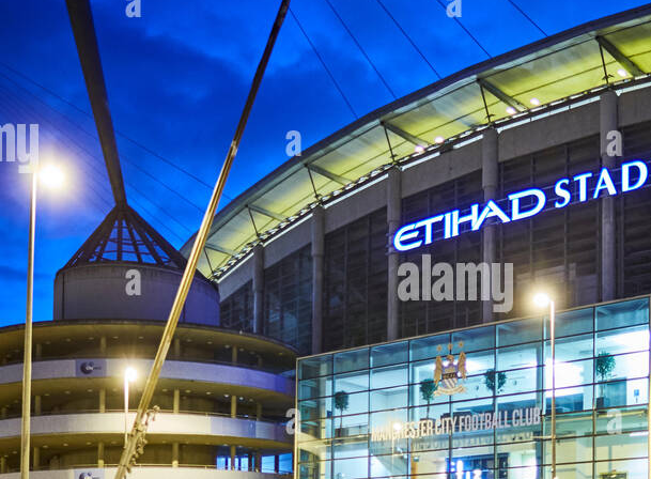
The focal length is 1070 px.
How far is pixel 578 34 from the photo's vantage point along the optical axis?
56.5 meters

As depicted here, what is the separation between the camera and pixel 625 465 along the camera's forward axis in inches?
1696

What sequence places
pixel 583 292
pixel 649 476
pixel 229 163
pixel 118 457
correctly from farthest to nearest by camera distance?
pixel 118 457 → pixel 583 292 → pixel 649 476 → pixel 229 163

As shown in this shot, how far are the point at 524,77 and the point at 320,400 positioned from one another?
70.8 ft

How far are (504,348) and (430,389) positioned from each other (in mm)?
4883

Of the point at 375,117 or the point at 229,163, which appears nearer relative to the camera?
the point at 229,163

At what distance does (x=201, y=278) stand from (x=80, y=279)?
27.4 feet

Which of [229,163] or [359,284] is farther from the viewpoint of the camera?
[359,284]

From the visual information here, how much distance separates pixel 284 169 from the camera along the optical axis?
76982 millimetres

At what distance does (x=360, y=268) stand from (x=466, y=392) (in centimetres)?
2281

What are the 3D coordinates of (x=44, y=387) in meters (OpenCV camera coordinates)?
(-16.91, 9.04, 66.99)

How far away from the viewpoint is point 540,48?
5833 cm

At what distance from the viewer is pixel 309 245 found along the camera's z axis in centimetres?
7973

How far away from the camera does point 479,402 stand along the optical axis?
49.7 m

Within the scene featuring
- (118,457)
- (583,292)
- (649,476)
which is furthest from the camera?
(118,457)

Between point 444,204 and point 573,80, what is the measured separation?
447 inches

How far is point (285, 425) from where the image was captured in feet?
218

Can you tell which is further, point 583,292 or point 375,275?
point 375,275

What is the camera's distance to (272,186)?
3086 inches

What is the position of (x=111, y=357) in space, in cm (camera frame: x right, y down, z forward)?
(-1274, 715, 6608)

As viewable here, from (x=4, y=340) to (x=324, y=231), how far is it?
22.1 metres

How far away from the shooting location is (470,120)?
6667 centimetres

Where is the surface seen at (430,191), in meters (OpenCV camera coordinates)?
(6.60, -3.00, 67.78)
